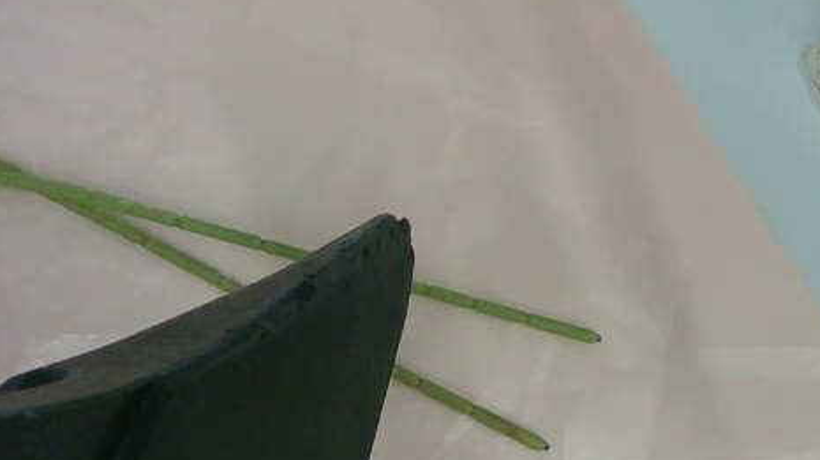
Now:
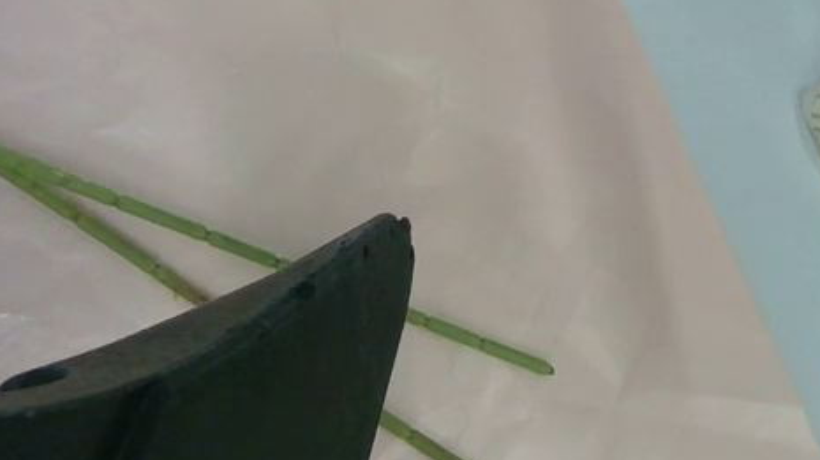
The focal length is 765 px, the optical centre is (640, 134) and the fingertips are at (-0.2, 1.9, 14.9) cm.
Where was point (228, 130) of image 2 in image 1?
[270, 148]
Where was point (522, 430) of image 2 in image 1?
[579, 397]
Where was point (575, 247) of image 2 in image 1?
[604, 221]
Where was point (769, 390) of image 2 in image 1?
[812, 334]
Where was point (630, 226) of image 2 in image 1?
[654, 196]
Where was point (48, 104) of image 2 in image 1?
[108, 144]
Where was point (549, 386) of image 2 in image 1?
[599, 353]
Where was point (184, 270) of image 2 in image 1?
[245, 279]
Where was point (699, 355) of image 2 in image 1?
[738, 309]
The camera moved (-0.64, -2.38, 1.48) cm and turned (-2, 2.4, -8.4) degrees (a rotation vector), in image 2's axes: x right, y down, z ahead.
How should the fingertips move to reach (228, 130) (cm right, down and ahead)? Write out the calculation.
In image 1: (270, 148)
Lens distortion: small
With the camera's turn undone = (270, 148) rotated by (2, -2.4, 8.4) degrees = (233, 64)
Disparity in y = 64 - 130 = -66 px
Pixels from centre = 64 - 134 = -70 px
Depth = (focal length * move down - pixels from centre * move ahead) / disparity = (765 * (-2.38) - (-70) * 1.48) / (-66) = (-1820.7 - (-103.6)) / (-66) = -1717.1 / (-66) = 26.0 cm
Right of the camera = (x - centre x) * depth / focal length = (228 - 640) * 26.0 / 765 = -14.0 cm
Down from the camera = (y - centre y) * depth / focal length = (130 - 134) * 26.0 / 765 = -0.1 cm
From the fingertips = (right, down, depth) - fingertips = (-14.0, -0.1, 26.0) - (-0.2, 1.9, 14.9) = (-13.8, -2.0, 11.1) cm
Between the fingers? no
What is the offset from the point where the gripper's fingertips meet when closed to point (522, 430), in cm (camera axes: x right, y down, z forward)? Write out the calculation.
In image 1: (579, 397)
Lens distortion: small
With the camera's turn undone = (579, 397) rotated by (2, -2.4, 8.4) degrees = (512, 355)
Disparity in y = 355 - 430 = -75 px
Pixels from centre = 355 - 134 = 221 px
Depth = (focal length * move down - pixels from centre * move ahead) / disparity = (765 * (-2.38) - 221 * 1.48) / (-75) = (-1820.7 - 327.08) / (-75) = -2147.78 / (-75) = 28.6 cm
Right of the camera = (x - centre x) * depth / focal length = (522 - 640) * 28.6 / 765 = -4.4 cm
Down from the camera = (y - centre y) * depth / focal length = (430 - 134) * 28.6 / 765 = 11.1 cm
From the fingertips = (right, down, depth) - fingertips = (-4.4, 11.1, 28.6) - (-0.2, 1.9, 14.9) = (-4.2, 9.2, 13.7) cm
Between the fingers? no
